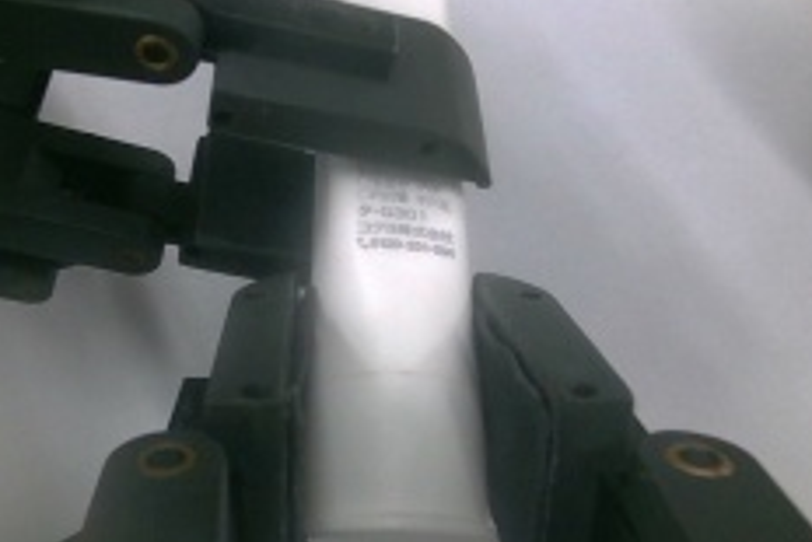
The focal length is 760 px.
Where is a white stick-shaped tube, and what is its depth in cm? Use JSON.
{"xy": [393, 449], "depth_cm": 7.5}
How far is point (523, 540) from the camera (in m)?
0.07
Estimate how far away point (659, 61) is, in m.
0.18
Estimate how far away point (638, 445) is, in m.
0.07
